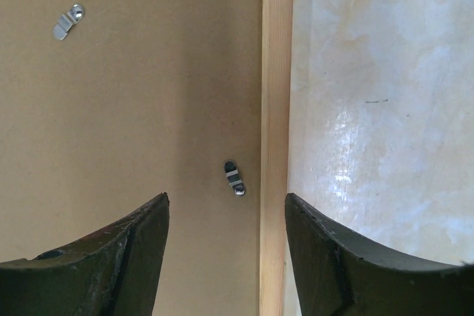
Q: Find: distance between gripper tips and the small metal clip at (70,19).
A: about 14.0 centimetres
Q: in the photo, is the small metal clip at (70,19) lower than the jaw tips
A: no
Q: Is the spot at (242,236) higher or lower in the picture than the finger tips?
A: lower
